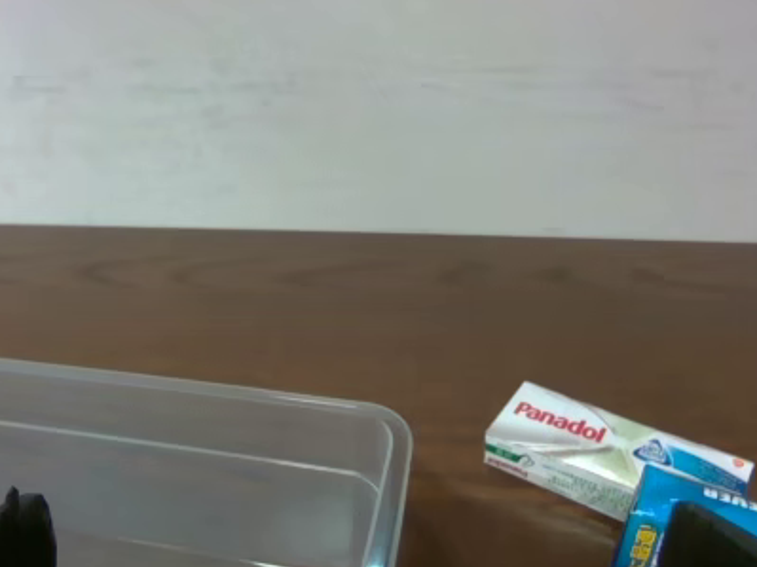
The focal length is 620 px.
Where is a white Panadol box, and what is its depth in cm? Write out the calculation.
Position in the image: (570, 446)
Edge pixels: (598, 511), (630, 422)
Apparent size = sqrt((630 - 598)^2 + (511 - 422)^2) = 95 px
True size: about 5.0 cm
Distance = focal length * true size / apparent size = 620 * 5.0 / 95 = 32.6 cm
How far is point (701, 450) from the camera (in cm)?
30.6
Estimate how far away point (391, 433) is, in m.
0.23
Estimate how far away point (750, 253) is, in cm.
57.1
